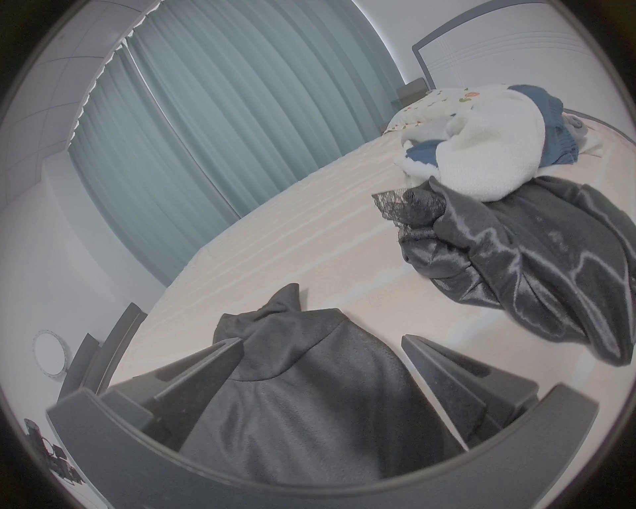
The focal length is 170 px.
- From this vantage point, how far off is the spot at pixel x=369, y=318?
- I'd say 13.5 cm.
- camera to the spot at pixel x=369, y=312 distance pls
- Approximately 13.9 cm.
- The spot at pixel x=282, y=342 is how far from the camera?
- I'd estimate 13.7 cm.
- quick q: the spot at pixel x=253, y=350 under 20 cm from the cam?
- Yes.
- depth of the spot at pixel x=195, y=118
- About 91.6 cm from the camera.
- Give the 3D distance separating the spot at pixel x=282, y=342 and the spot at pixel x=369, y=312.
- Around 7.9 cm, point to point.
